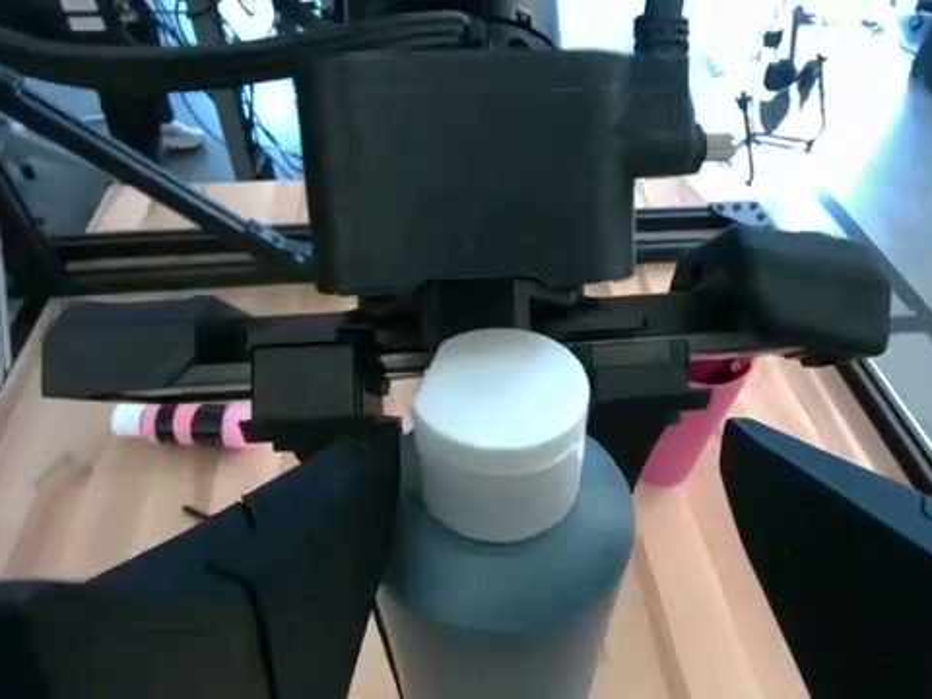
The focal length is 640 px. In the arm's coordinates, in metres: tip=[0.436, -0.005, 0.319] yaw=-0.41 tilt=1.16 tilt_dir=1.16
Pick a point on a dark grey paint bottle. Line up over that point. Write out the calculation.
Dark grey paint bottle: at (490, 581)
Going straight down, the gripper lands at: (578, 452)
Error right in the image ≈ -0.014 m
Error up in the image ≈ -0.023 m
Image right, in the arm's axes = (cos(yaw), sin(yaw)) = (cos(-0.41), sin(-0.41)) = (0.917, -0.399)
Image up, in the arm's axes = (-sin(yaw), cos(yaw)) = (0.399, 0.917)
Move = error right × image right + error up × image up = -0.014 × (0.917, -0.399) + (-0.023) × (0.399, 0.917) = (-0.022, -0.016) m
Target = tip + move = (0.436, -0.005) + (-0.022, -0.016) = (0.414, -0.021) m
Distance to move = √((-0.022)² + (-0.016)²) = 0.027 m
Lined up already (within 0.02 m)? 0.027 ≥ 0.02, so no
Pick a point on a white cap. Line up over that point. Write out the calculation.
White cap: at (496, 437)
Going straight down, the gripper lands at: (578, 452)
Error right in the image ≈ -0.013 m
Error up in the image ≈ -0.013 m, after correcting for the viewing angle (in raw pixels, the point is above the landing spot)
Image right, in the arm's axes = (cos(yaw), sin(yaw)) = (cos(-0.41), sin(-0.41)) = (0.917, -0.399)
Image up, in the arm's axes = (-sin(yaw), cos(yaw)) = (0.399, 0.917)
Move = error right × image right + error up × image up = -0.013 × (0.917, -0.399) + (-0.013) × (0.399, 0.917) = (-0.017, -0.007) m
Target = tip + move = (0.436, -0.005) + (-0.017, -0.007) = (0.419, -0.012) m
Distance to move = √((-0.017)² + (-0.007)²) = 0.018 m
Lined up already (within 0.02 m)? 0.018 < 0.02, so yes
